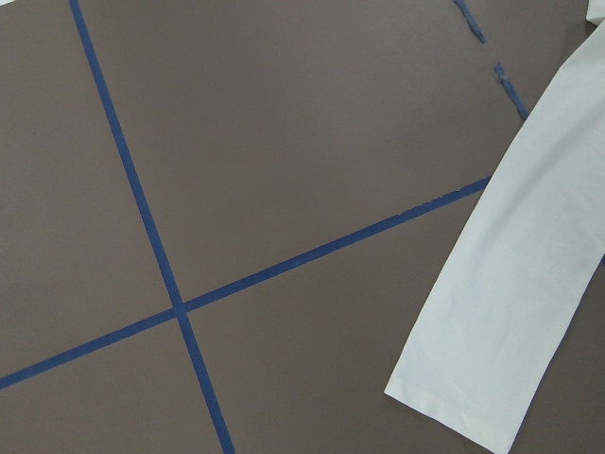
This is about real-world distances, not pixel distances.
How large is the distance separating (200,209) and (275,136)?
0.107 m

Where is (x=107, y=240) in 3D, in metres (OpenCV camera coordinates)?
(-0.192, 0.011, 0.431)

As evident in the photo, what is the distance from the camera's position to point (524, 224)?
43.2cm

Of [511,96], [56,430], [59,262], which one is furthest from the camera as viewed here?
[511,96]

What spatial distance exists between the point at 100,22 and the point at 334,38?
0.850ft

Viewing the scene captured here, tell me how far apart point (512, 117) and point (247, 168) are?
0.283 meters

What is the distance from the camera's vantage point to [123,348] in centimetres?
40.8

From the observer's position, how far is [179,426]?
393 millimetres

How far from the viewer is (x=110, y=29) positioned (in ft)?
1.587

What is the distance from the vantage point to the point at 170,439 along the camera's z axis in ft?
1.280

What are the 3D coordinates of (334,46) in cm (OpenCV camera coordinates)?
(3.4, -19.9, 47.9)

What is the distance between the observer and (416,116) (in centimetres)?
46.0

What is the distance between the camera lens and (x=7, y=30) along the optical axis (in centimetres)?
48.3

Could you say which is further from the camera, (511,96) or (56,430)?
(511,96)

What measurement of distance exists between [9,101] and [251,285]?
32.6 cm

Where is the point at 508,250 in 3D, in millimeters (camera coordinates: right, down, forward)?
(199, 20, 427)

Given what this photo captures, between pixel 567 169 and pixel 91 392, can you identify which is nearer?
pixel 91 392

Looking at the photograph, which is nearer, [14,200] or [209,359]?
[209,359]

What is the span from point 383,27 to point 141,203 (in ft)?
1.054

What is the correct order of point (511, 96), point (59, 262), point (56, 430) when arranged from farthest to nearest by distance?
point (511, 96), point (59, 262), point (56, 430)

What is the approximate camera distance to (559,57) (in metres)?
0.477

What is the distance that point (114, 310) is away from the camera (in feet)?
1.364

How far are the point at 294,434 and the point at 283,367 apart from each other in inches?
2.29
